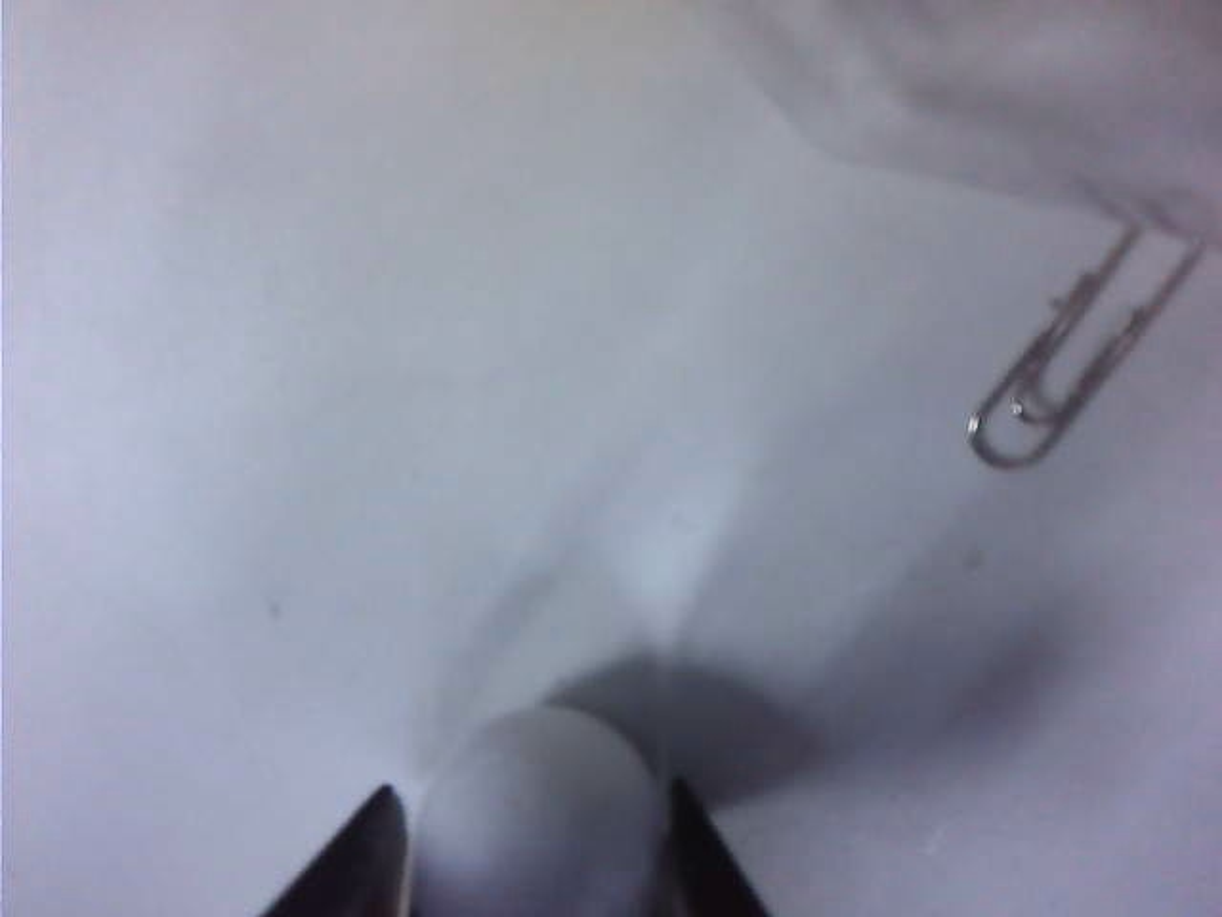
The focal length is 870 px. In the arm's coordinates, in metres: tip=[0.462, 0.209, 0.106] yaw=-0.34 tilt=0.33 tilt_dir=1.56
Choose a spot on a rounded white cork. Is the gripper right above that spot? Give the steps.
Rounded white cork: at (545, 812)
Where the gripper would land: (540, 793)
Offset right in the image: about 0.003 m
Offset up in the image: about 0.004 m
Image right, in the arm's axes = (cos(yaw), sin(yaw)) = (cos(-0.34), sin(-0.34)) = (0.943, -0.333)
Image up, in the arm's axes = (-sin(yaw), cos(yaw)) = (0.333, 0.943)
Move = offset right * image right + offset up * image up = 0.003 * (0.943, -0.333) + 0.004 * (0.333, 0.943) = (0.004, 0.003) m
New position = tip + move = (0.462, 0.209) + (0.004, 0.003) = (0.466, 0.212) m
Length of the move = sqrt(0.004^2 + 0.003^2) = 0.005 m
Lined up (within 0.02 m)? 0.005 < 0.02, so yes
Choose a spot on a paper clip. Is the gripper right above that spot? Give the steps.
Paper clip: at (1070, 365)
Where the gripper would land: (540, 793)
Offset right in the image: about 0.053 m
Offset up in the image: about 0.047 m
Image right, in the arm's axes = (cos(yaw), sin(yaw)) = (cos(-0.34), sin(-0.34)) = (0.943, -0.333)
Image up, in the arm's axes = (-sin(yaw), cos(yaw)) = (0.333, 0.943)
Move = offset right * image right + offset up * image up = 0.053 * (0.943, -0.333) + 0.047 * (0.333, 0.943) = (0.066, 0.027) m
New position = tip + move = (0.462, 0.209) + (0.066, 0.027) = (0.528, 0.236) m
Length of the move = sqrt(0.066^2 + 0.027^2) = 0.071 m
Lined up (within 0.02 m)? 0.071 >= 0.02, so no
